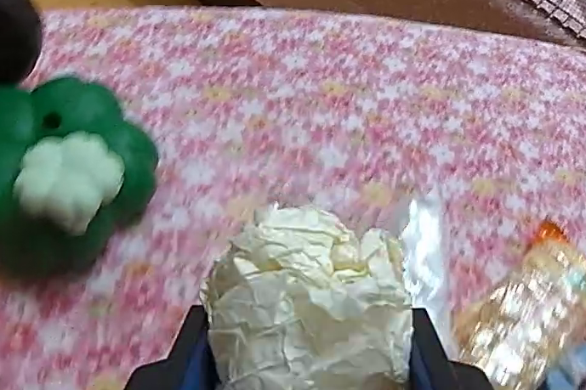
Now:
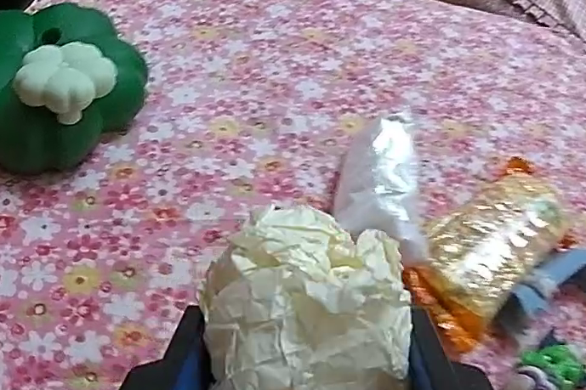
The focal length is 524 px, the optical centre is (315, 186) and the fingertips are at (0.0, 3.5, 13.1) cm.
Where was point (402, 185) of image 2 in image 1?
[432, 279]
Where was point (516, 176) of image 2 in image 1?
[549, 243]
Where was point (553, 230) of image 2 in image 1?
out of view
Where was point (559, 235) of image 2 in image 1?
out of view
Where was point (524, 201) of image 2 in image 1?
[556, 275]
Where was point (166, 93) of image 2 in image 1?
[179, 172]
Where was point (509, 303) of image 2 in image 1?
out of view
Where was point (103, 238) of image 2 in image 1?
[123, 346]
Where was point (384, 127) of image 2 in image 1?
[413, 215]
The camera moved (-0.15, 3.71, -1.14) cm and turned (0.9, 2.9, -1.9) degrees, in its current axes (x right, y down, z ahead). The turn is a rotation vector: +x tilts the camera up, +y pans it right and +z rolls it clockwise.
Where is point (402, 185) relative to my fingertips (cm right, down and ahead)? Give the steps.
In image 1: (432, 279)
Lens distortion: small
With the camera's turn undone = (432, 279) rotated by (-0.9, -2.9, 1.9) degrees = (402, 290)
Shift in y = 290 - 185 = 105 px
Pixels from centre = 290 - 186 = 104 px
Depth = (focal length * move down - pixels from centre * move ahead) / shift = (524 * 3.71 - 104 * (-1.14)) / 105 = (1944.04 - (-118.56)) / 105 = 2062.6 / 105 = 19.6 cm
Right of the camera = (x - centre x) * depth / focal length = (402 - 315) * 19.6 / 524 = 3.3 cm
Down from the camera = (y - centre y) * depth / focal length = (185 - 186) * 19.6 / 524 = 0.0 cm
From the fingertips = (right, down, depth) - fingertips = (3.3, 0.0, 19.6) - (0.0, 3.5, 13.1) = (3.3, -3.5, 6.5) cm
Would the fingertips close on that exact spot? no
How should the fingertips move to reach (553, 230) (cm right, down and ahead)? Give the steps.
In image 1: out of view, so can't triangulate
Depth ≈ 20.9 cm
Right of the camera ≈ 10.3 cm
Down from the camera ≈ 1.9 cm
From the fingertips = (right, down, depth) - fingertips = (10.3, 1.9, 20.9) - (0.0, 3.5, 13.1) = (10.3, -1.6, 7.8) cm
Would the fingertips close on that exact spot? no
